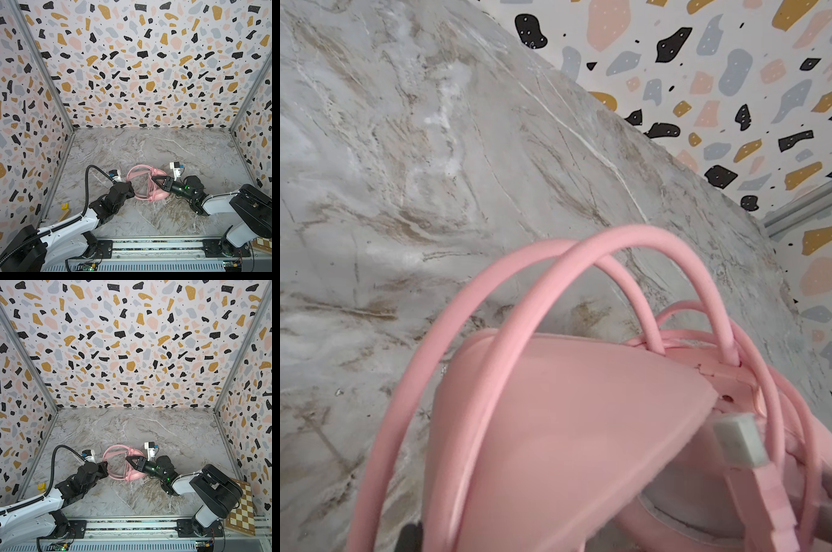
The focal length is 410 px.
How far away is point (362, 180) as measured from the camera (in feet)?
0.796

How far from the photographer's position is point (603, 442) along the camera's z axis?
83 millimetres

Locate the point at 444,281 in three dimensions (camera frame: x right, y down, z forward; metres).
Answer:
(-0.073, 0.004, 0.256)

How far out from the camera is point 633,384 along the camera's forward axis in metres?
0.097

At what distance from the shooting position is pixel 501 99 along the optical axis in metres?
0.408

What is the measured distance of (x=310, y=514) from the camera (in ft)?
0.473

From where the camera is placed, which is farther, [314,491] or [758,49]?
[758,49]

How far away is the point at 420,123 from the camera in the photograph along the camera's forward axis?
309mm

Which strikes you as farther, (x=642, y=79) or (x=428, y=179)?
(x=642, y=79)

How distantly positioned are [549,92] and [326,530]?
45.5 cm

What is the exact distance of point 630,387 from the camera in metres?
0.096

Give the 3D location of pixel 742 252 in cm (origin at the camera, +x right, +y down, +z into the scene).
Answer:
(25.4, -2.5, 69.3)

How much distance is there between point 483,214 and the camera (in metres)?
0.314

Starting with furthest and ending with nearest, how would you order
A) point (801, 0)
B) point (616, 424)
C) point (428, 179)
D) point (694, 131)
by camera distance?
point (694, 131), point (801, 0), point (428, 179), point (616, 424)

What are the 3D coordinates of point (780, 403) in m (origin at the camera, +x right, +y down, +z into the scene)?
(0.082, 0.047, 0.182)

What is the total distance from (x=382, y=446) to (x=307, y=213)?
6.88 inches

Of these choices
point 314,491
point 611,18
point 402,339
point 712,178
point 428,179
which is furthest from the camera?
point 712,178

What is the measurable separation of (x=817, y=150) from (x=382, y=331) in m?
0.756

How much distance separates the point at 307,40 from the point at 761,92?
0.594m

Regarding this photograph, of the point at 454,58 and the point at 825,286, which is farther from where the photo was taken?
the point at 825,286

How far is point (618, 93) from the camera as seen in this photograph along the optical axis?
0.624m

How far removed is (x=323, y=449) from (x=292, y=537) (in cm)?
3.5
